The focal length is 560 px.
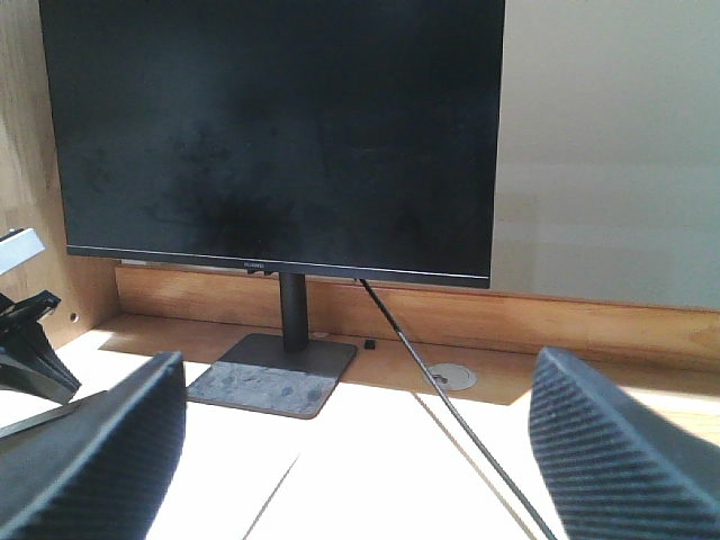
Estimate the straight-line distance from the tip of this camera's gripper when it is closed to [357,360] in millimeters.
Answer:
647

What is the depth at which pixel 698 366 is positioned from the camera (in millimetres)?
705

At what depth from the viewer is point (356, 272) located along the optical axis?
24.07 inches

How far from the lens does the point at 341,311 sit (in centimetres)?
82.7

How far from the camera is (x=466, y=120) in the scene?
0.539 m

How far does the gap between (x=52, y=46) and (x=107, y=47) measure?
0.256ft

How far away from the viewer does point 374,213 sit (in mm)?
590

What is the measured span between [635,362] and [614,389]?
0.704m

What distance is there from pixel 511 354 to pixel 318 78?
1.464 feet

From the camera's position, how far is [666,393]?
2.162ft

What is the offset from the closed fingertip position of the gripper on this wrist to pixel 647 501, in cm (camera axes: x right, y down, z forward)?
(4.1, 0.5, -4.0)

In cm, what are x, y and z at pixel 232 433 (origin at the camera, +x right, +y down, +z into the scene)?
(-13.6, 19.3, 59.7)

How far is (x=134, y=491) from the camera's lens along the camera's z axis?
95 mm

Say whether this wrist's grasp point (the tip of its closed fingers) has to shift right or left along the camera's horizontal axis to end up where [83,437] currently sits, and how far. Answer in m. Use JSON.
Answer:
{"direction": "left", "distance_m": 0.040}

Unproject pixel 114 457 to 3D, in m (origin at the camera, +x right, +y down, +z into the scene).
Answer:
(-0.038, 0.032, 0.088)

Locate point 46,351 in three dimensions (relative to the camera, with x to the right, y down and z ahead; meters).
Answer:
(-0.274, 0.086, 0.491)

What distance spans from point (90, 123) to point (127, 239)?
144mm

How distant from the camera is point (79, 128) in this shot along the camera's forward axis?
67.6 centimetres

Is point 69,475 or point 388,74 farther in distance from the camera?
point 388,74

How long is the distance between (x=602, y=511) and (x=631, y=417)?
1.7cm

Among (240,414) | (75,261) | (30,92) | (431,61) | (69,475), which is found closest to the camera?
(69,475)

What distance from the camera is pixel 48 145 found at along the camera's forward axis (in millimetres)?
774

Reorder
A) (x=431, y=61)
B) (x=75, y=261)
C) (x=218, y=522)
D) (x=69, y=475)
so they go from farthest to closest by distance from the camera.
1. (x=75, y=261)
2. (x=431, y=61)
3. (x=218, y=522)
4. (x=69, y=475)

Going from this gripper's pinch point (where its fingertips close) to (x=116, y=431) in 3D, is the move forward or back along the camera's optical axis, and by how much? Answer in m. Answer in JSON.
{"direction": "back", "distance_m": 0.033}

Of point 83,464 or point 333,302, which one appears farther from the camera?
point 333,302

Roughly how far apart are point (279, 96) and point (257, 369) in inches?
13.66
